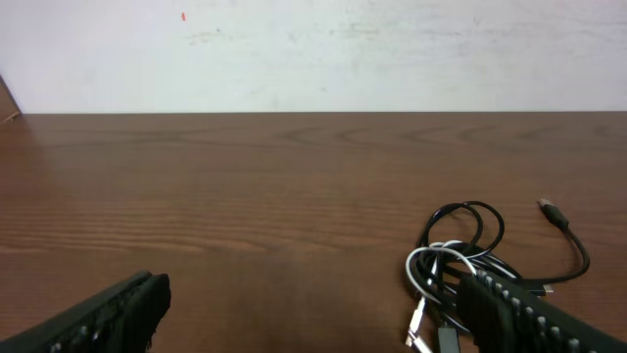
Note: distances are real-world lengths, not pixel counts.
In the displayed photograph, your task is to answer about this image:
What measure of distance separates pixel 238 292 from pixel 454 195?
0.269 m

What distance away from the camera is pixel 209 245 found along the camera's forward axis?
31.7 centimetres

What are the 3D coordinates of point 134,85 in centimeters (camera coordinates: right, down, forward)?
(-31.9, -16.1, 55.7)

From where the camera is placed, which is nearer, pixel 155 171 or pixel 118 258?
pixel 118 258

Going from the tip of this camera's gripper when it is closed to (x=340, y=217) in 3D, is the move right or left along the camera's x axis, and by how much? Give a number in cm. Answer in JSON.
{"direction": "right", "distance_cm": 2.8}

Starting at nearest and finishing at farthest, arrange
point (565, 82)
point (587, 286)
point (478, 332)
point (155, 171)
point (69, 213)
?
1. point (478, 332)
2. point (587, 286)
3. point (69, 213)
4. point (155, 171)
5. point (565, 82)

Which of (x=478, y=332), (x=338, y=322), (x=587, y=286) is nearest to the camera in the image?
(x=478, y=332)

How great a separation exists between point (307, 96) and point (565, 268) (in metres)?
0.437

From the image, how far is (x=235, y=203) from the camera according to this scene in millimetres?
372

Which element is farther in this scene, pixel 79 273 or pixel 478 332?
pixel 79 273

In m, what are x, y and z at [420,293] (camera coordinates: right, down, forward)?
(0.085, 0.095, 0.257)

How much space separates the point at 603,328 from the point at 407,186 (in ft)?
0.709

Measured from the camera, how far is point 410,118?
0.565 metres

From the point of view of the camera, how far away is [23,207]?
0.365m

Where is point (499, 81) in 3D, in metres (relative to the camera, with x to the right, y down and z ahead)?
(0.324, -0.168, 0.559)

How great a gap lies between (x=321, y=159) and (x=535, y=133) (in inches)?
14.18

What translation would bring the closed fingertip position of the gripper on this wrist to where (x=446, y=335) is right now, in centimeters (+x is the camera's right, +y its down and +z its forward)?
(9.2, 7.8, 12.6)

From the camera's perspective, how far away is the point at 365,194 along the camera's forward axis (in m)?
0.386

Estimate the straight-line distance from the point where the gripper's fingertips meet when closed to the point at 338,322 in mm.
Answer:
176

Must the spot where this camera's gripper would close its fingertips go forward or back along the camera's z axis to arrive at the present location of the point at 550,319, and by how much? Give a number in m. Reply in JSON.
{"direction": "back", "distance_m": 0.028}

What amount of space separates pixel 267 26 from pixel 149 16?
18.6 centimetres

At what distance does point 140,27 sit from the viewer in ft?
1.658

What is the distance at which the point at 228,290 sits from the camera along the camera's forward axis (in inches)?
10.80

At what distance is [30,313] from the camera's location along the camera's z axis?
0.255 meters

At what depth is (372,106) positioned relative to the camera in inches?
22.85

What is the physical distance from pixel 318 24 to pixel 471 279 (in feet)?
1.630

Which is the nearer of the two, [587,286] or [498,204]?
[587,286]
